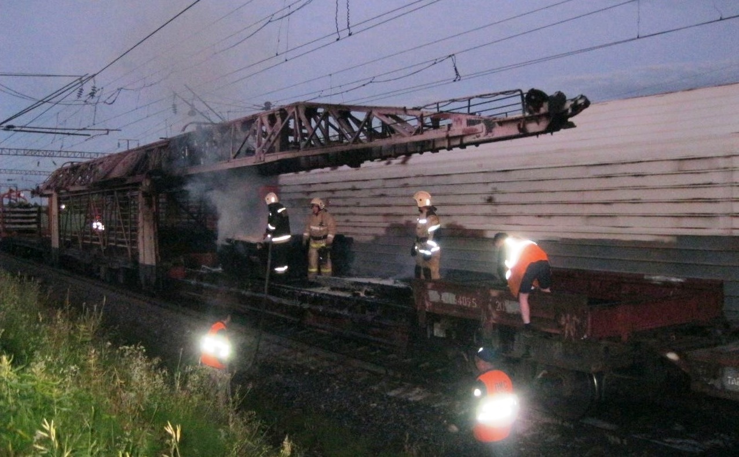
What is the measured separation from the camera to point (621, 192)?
30.4ft

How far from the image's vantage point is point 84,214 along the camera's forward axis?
17.9 m

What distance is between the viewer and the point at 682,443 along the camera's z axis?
543 cm

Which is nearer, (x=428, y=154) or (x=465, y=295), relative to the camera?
(x=465, y=295)

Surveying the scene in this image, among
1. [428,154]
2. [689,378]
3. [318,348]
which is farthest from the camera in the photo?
[428,154]

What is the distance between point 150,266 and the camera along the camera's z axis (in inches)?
535

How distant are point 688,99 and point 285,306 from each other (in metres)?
6.71

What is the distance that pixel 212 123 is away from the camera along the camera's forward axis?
13.3 m

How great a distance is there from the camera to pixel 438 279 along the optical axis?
24.0 ft

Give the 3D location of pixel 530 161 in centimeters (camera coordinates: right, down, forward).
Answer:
(268, -112, 1052)

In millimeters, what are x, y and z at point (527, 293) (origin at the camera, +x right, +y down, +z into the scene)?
(1459, 597, 5820)

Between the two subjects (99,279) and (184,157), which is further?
(99,279)

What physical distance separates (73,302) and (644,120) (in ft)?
36.2

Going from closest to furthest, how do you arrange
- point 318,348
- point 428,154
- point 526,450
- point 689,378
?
1. point 526,450
2. point 689,378
3. point 318,348
4. point 428,154

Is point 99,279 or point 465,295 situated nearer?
point 465,295

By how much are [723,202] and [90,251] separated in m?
15.4

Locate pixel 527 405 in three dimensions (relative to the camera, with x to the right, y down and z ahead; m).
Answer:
(1.57, 1.76, 6.25)

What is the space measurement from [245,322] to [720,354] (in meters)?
7.81

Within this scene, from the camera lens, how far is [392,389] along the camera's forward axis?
280 inches

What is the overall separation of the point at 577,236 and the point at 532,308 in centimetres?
437

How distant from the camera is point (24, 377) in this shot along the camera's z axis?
4137mm

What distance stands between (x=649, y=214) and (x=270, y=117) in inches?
268

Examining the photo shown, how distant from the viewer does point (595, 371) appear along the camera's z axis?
18.2 ft
